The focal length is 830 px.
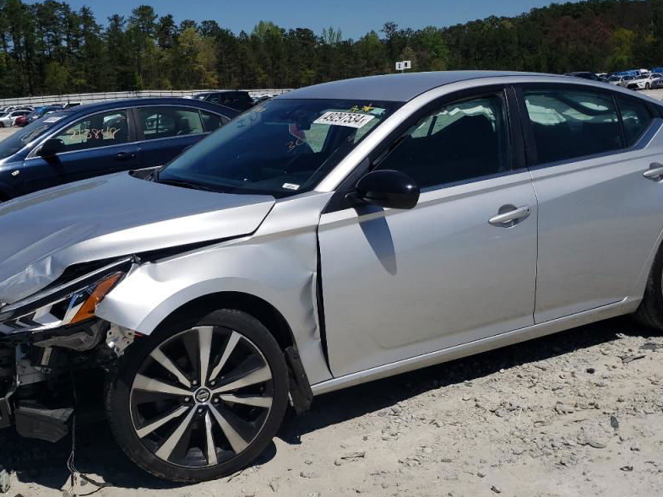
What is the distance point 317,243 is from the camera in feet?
12.8

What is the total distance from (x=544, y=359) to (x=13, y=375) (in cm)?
320

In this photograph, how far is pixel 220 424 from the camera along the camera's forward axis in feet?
12.1

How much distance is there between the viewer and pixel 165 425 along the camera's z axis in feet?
11.8

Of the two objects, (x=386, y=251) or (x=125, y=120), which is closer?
(x=386, y=251)

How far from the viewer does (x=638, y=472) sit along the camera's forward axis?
148 inches

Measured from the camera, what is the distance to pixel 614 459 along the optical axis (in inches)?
154

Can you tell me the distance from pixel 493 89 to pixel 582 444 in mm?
1979

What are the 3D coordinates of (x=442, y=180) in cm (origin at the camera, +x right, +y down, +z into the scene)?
(58, -36, 435)

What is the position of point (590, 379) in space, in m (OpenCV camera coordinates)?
(1.51, 0.76, 4.85)

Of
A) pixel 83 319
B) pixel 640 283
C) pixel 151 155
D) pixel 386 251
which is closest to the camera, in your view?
pixel 83 319

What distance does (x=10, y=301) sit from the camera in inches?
138

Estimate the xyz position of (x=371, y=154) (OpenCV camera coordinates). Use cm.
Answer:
(20, -47, 418)

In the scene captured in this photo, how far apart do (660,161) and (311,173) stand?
7.64 feet

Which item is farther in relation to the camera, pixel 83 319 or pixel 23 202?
pixel 23 202

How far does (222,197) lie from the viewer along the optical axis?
409cm

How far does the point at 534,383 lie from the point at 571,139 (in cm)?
144

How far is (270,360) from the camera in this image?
3.77 m

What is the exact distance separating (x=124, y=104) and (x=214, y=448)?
672 centimetres

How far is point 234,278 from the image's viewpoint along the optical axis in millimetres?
3641

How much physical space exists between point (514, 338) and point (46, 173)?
631 centimetres

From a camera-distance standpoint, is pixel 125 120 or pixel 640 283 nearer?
pixel 640 283

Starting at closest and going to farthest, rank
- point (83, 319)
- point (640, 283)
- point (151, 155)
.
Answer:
point (83, 319)
point (640, 283)
point (151, 155)
